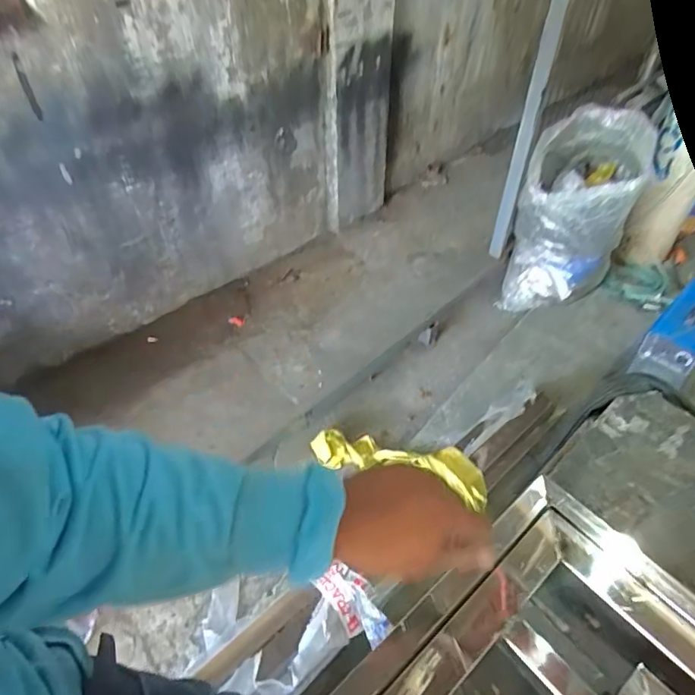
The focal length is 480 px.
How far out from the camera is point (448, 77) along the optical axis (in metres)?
2.061

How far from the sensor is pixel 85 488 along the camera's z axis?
29.3cm

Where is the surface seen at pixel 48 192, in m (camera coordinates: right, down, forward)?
(-0.809, -0.420, 1.299)

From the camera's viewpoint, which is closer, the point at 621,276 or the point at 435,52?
the point at 621,276

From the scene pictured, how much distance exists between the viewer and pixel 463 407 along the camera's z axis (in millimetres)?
1453

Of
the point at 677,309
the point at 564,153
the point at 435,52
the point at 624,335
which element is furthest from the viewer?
the point at 435,52

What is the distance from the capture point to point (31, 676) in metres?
0.384

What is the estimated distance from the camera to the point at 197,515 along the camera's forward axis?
0.992 ft

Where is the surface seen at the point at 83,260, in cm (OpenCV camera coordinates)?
(-80.4, -26.5, 146.2)

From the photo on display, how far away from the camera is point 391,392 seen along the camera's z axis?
1.570m

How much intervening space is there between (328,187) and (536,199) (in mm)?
909

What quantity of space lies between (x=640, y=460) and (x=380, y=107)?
1.795 meters

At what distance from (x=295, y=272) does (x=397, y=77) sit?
95.7cm

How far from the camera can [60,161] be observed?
127.8 cm

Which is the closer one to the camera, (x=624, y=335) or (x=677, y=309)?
(x=677, y=309)

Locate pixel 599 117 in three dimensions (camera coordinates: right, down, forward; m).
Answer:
(0.768, -0.701, 1.460)

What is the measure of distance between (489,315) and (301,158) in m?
0.951

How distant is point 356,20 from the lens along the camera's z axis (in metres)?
1.594

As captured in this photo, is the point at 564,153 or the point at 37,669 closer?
the point at 37,669

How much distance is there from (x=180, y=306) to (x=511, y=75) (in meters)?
1.750

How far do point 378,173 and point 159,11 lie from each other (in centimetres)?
109.4

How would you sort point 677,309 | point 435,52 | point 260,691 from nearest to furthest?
point 260,691
point 677,309
point 435,52

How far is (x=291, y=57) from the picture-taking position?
1604mm
